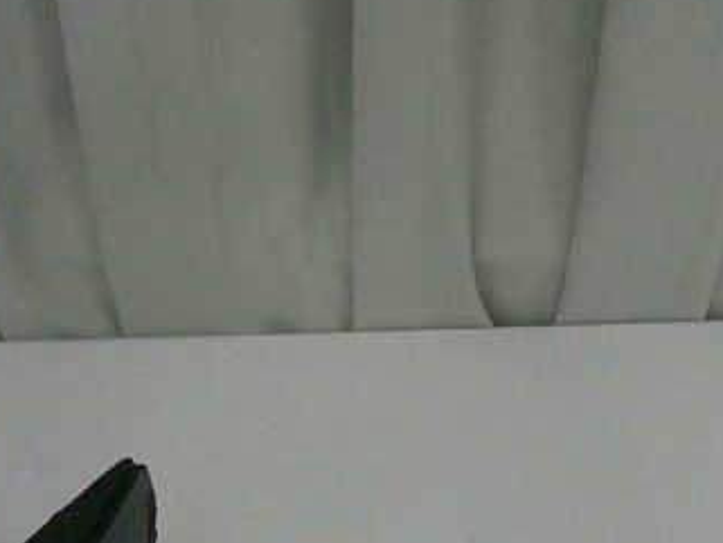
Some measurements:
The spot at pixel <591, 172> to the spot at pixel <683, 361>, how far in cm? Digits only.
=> 14.2
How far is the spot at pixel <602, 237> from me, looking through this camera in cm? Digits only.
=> 51.5
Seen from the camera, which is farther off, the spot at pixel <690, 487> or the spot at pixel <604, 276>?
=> spot at pixel <604, 276>
